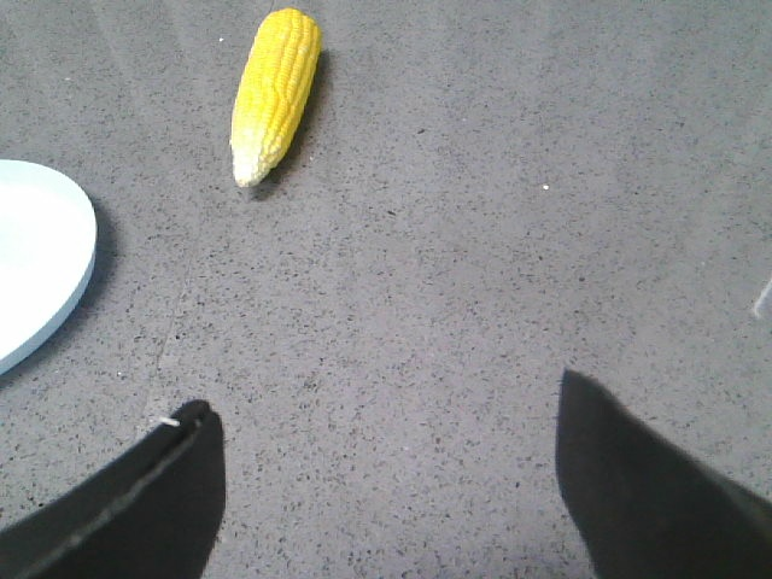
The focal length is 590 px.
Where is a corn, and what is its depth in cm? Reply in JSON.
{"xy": [278, 77], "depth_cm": 42.2}
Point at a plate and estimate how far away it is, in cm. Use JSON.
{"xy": [46, 211], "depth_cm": 39.0}
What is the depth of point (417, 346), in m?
0.322
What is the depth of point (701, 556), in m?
0.069
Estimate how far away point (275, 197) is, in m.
0.402
